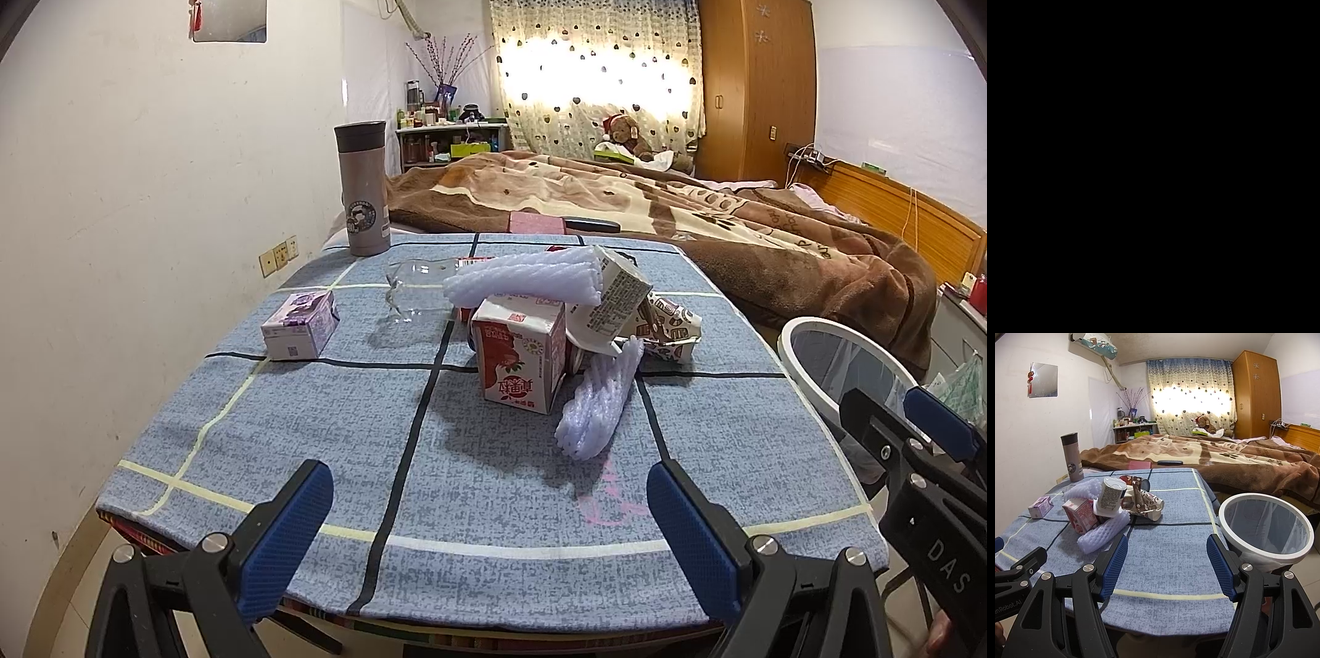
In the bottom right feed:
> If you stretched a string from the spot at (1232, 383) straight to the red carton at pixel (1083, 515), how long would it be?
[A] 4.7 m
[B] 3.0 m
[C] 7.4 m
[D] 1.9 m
[B] 3.0 m
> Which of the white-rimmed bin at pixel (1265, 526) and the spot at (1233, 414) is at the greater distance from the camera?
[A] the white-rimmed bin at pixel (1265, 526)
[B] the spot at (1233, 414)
[B] the spot at (1233, 414)
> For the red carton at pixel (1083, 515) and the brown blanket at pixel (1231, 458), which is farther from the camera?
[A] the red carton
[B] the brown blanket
[B] the brown blanket
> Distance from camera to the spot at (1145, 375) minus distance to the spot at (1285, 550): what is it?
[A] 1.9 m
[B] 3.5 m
[A] 1.9 m
